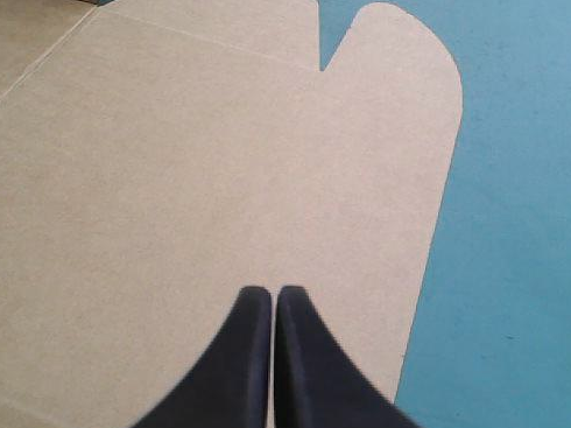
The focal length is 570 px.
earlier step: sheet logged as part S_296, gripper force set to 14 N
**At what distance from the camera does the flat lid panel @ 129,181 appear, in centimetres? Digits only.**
33.4

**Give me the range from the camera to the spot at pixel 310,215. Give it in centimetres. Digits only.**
33.2

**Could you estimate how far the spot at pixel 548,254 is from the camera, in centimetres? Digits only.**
33.1

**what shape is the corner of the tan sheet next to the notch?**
rounded

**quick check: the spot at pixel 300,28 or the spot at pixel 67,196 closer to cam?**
spot at pixel 67,196

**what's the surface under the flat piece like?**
It's a plain, flat blue surface.

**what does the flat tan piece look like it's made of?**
cardboard or fiberboard

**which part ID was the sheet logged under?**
The sheet was logged as part S_296.

